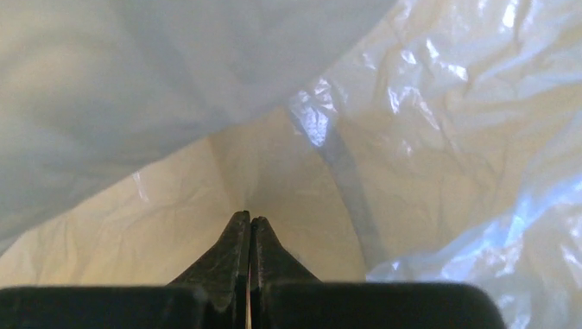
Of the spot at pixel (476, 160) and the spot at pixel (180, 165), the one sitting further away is the spot at pixel (180, 165).
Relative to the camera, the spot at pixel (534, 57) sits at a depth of 12.4 cm.
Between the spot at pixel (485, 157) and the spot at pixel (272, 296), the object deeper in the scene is the spot at pixel (485, 157).
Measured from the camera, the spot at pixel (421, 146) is 13.2 cm away.
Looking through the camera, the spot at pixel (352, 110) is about 13.4 cm away.
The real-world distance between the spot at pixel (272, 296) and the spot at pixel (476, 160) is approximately 11.4 cm.
